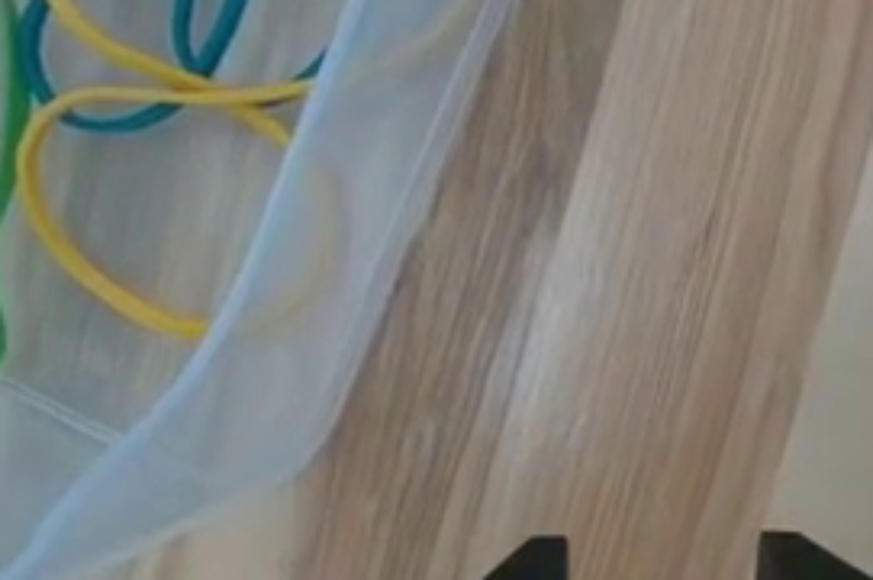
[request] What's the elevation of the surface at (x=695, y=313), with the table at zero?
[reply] Its height is 0.000 m.
